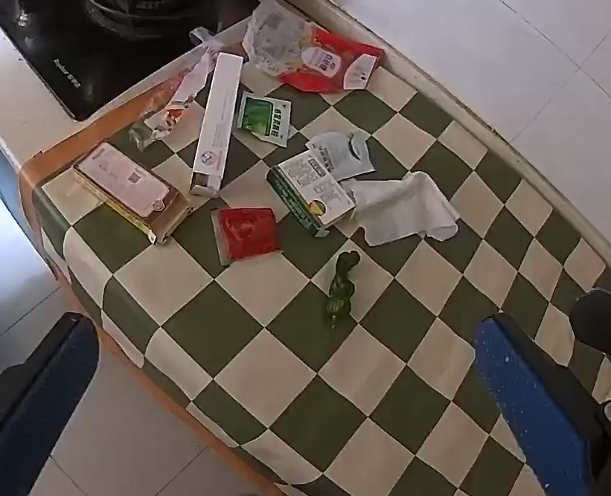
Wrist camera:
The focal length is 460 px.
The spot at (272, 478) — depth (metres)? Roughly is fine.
0.51 m.
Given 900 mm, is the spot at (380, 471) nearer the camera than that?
Yes.
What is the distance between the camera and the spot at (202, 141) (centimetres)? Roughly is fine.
52 cm.
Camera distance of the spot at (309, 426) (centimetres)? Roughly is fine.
47 cm.
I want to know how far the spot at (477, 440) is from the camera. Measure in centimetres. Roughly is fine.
51 cm.
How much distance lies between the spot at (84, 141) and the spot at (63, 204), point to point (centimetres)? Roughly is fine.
9 cm.
